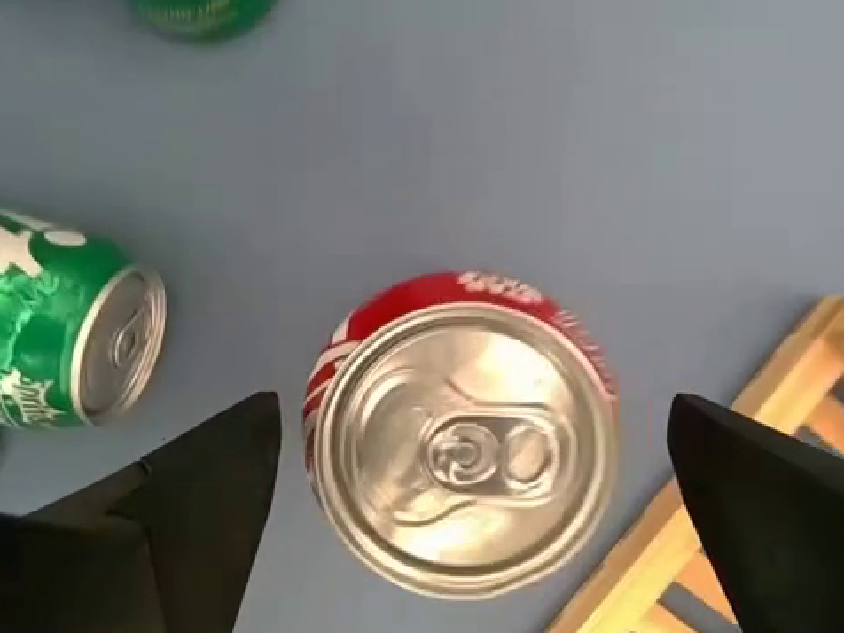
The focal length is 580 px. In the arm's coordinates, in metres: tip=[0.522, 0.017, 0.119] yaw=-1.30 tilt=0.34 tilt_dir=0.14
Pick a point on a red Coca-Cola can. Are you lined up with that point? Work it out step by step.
Red Coca-Cola can: pixel (461, 405)
Spot straight below the gripper: (479, 420)
Offset right in the picture: about -0.003 m
Offset up in the picture: about 0.003 m
Picture right, in the arm's axes = (cos(yaw), sin(yaw)) = (cos(-1.30), sin(-1.30)) = (0.267, -0.964)
Picture up, in the arm's axes = (-sin(yaw), cos(yaw)) = (0.964, 0.267)
Move = offset right * picture right + offset up * picture up = -0.003 * (0.267, -0.964) + 0.003 * (0.964, 0.267) = (0.002, 0.004) m
Goal = tip + move = (0.522, 0.017) + (0.002, 0.004) = (0.524, 0.021) m
Distance to move = sqrt(0.002^2 + 0.004^2) = 0.004 m
Lined up (within 0.02 m)? 0.004 < 0.02, so yes
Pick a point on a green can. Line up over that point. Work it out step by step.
Green can: pixel (7, 309)
Spot straight below the gripper: (479, 420)
Offset right in the picture: about -0.119 m
Offset up in the picture: about 0.021 m
Picture right, in the arm's axes = (cos(yaw), sin(yaw)) = (cos(-1.30), sin(-1.30)) = (0.267, -0.964)
Picture up, in the arm's axes = (-sin(yaw), cos(yaw)) = (0.964, 0.267)
Move = offset right * picture right + offset up * picture up = -0.119 * (0.267, -0.964) + 0.021 * (0.964, 0.267) = (-0.012, 0.120) m
Goal = tip + move = (0.522, 0.017) + (-0.012, 0.120) = (0.510, 0.137) m
Distance to move = sqrt((-0.012)^2 + 0.120^2) = 0.121 m
Already lined up (within 0.02 m)? 0.121 >= 0.02, so no
